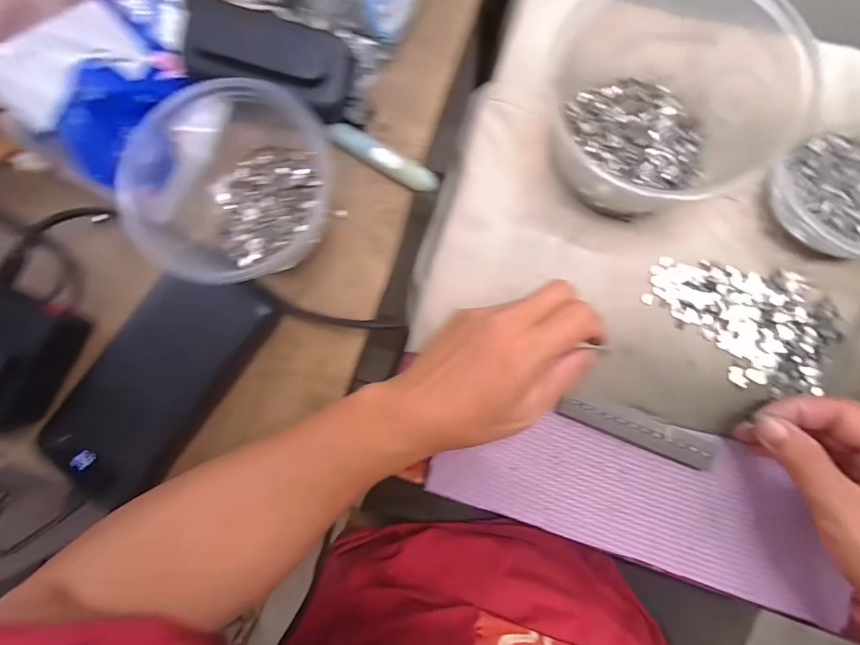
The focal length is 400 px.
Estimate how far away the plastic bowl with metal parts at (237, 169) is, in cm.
24.1
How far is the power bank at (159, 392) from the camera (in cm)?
24.7
